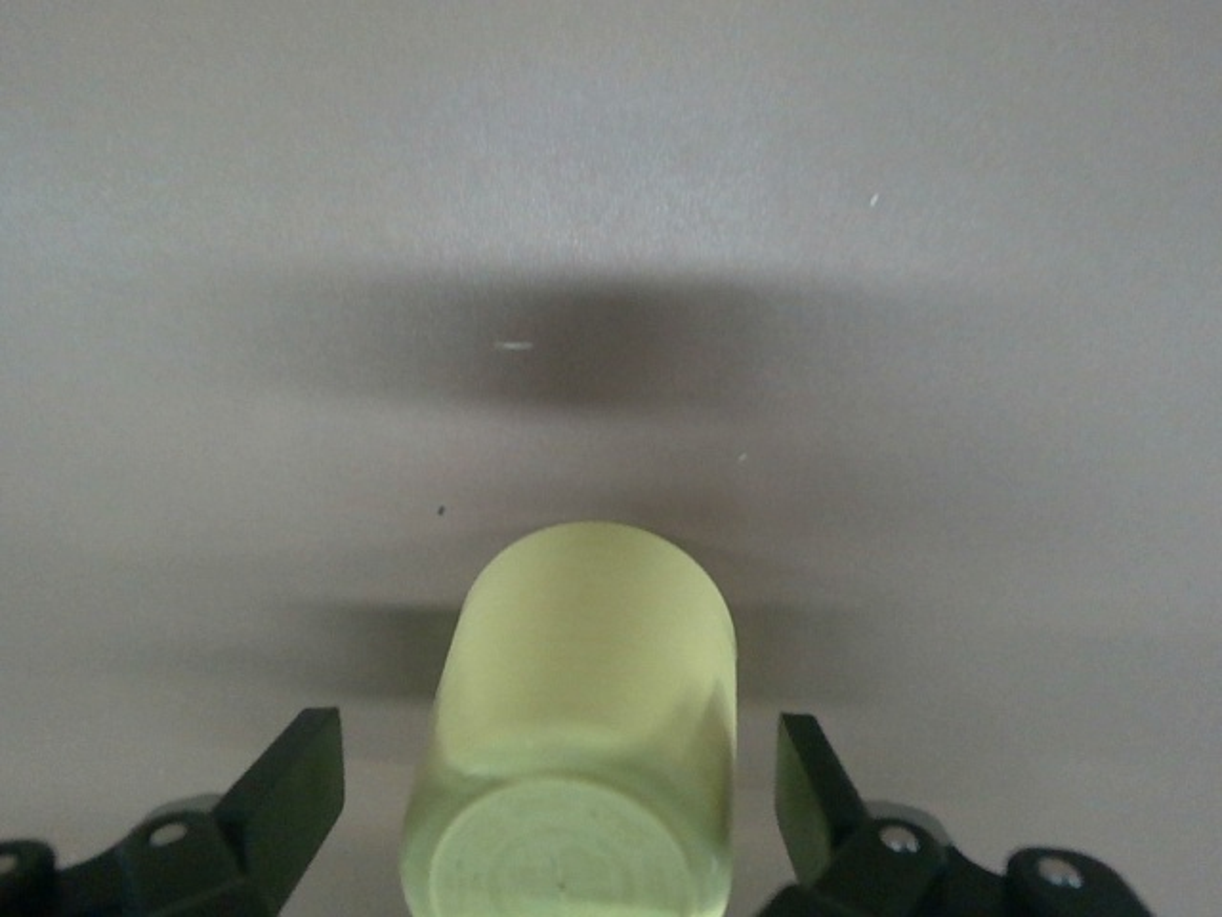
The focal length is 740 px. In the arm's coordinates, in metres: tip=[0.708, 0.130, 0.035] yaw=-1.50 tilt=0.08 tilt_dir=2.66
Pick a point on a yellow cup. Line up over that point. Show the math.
Yellow cup: at (583, 726)
Where the gripper would land: (567, 730)
Error right in the image ~ 0.007 m
Error up in the image ~ 0.024 m
Image right, in the arm's axes = (cos(yaw), sin(yaw)) = (cos(-1.50), sin(-1.50)) = (0.071, -0.997)
Image up, in the arm's axes = (-sin(yaw), cos(yaw)) = (0.997, 0.071)
Move = error right * image right + error up * image up = 0.007 * (0.071, -0.997) + 0.024 * (0.997, 0.071) = (0.024, -0.005) m
Goal = tip + move = (0.708, 0.130) + (0.024, -0.005) = (0.732, 0.125) m
Length of the move = sqrt(0.024**2 + (-0.005)**2) = 0.025 m
Lined up to begin with (within 0.02 m)? 0.025 >= 0.02, so no
